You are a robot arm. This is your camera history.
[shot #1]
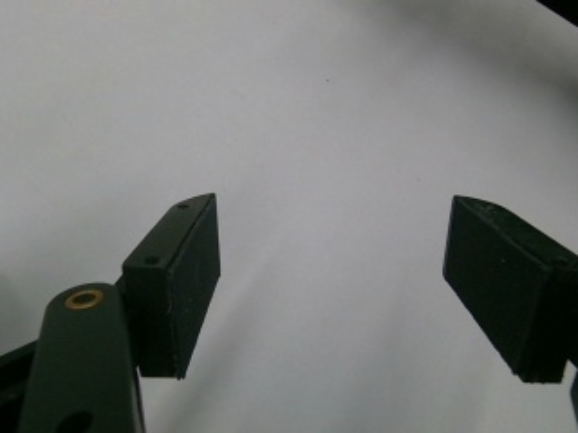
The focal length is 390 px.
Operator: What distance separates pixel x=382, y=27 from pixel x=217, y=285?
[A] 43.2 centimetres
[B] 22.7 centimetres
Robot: [B]
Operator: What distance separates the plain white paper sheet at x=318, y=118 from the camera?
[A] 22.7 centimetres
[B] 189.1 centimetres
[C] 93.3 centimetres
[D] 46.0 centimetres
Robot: [A]
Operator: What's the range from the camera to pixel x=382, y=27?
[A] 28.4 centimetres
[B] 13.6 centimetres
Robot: [A]
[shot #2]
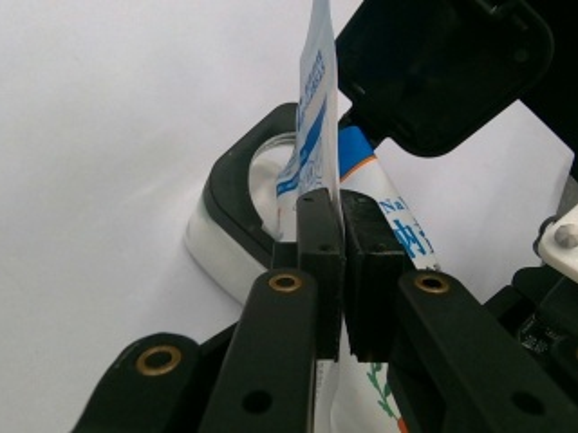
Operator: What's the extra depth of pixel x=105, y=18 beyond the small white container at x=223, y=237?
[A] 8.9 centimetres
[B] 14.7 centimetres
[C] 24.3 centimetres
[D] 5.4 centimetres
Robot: [A]
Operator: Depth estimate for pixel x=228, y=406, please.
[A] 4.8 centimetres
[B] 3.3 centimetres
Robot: [A]
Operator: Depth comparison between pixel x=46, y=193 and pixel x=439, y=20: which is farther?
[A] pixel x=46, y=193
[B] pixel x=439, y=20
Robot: [A]
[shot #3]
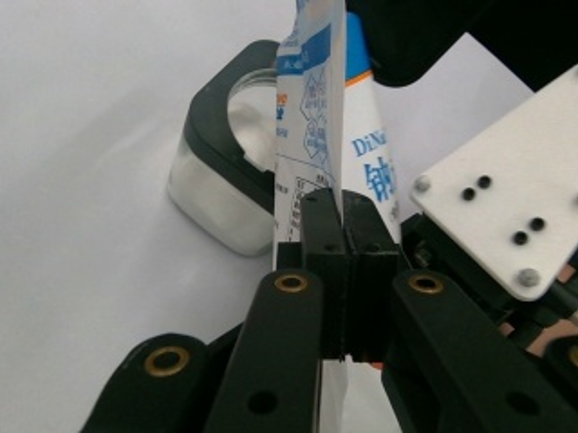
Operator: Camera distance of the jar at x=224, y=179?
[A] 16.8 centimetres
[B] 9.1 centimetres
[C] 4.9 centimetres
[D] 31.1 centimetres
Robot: [A]
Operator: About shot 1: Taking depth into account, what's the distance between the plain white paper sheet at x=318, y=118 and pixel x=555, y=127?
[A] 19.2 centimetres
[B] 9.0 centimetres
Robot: [A]
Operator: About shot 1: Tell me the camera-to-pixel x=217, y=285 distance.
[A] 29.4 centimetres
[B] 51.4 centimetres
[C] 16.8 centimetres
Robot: [C]
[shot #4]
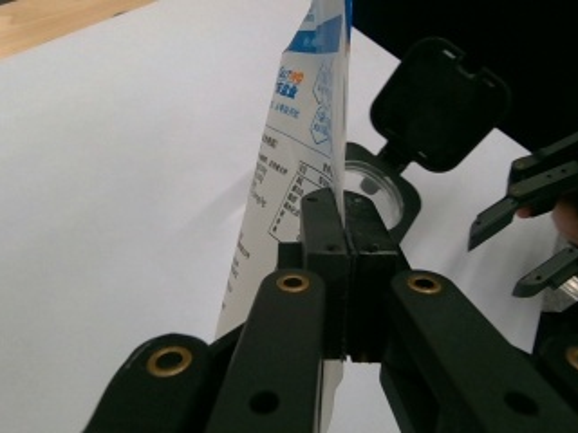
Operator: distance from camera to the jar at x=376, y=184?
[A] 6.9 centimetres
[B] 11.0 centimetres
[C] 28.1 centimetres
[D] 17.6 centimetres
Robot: [C]
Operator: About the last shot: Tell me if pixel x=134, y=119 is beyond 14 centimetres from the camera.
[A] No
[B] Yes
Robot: [B]
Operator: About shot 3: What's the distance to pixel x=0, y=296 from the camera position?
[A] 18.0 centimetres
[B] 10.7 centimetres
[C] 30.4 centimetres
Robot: [A]
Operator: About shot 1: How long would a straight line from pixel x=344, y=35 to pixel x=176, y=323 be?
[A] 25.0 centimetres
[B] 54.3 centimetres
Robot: [A]
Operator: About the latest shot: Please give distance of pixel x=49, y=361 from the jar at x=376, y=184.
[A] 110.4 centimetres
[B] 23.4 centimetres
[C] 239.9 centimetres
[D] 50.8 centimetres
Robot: [B]
